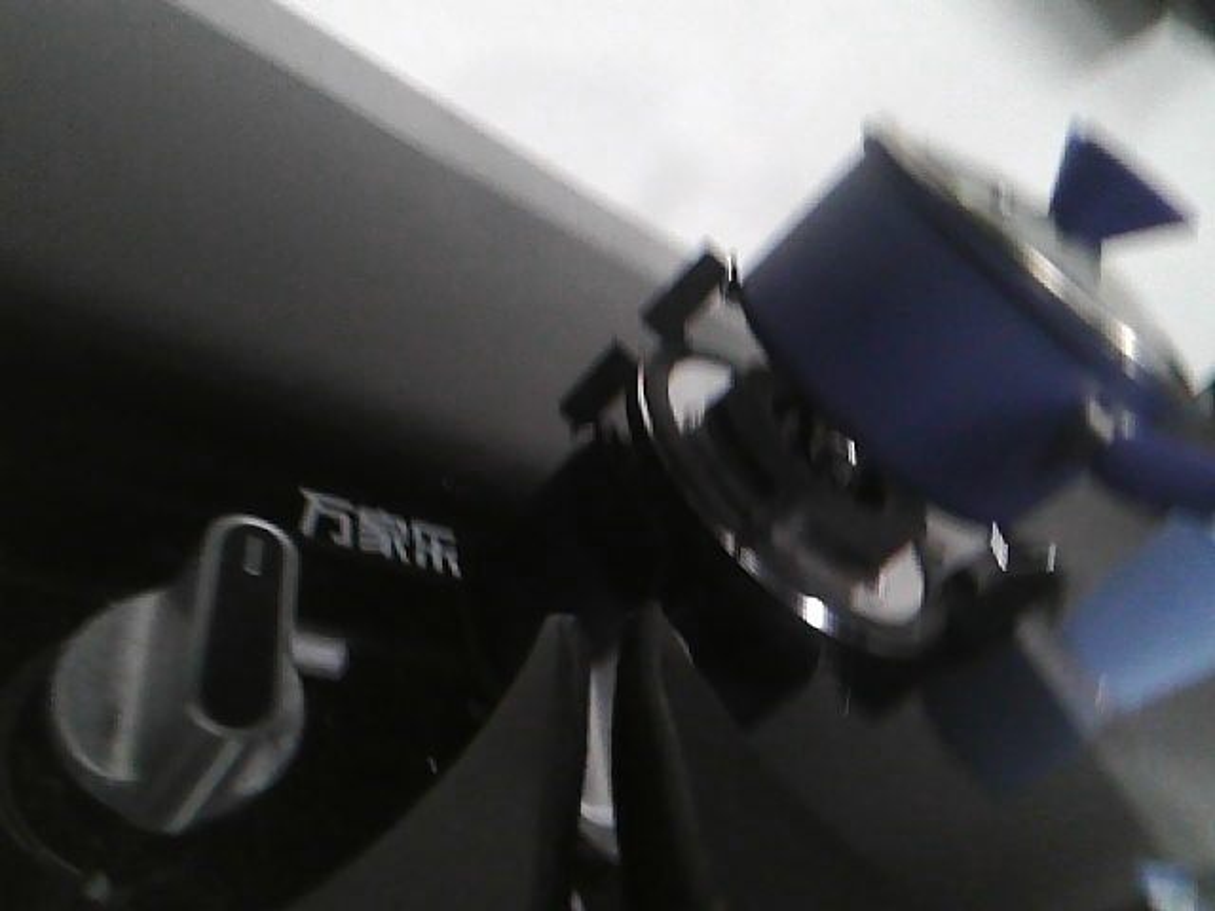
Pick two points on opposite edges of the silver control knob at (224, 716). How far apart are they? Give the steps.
Actual span ≈ 4.0 cm
Edges: (133, 598), (274, 780)
Apparent span = √((274 - 133)² + (780 - 598)²) = 230 px
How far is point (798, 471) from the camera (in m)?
0.38
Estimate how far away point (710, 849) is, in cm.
6.3
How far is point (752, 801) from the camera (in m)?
0.07
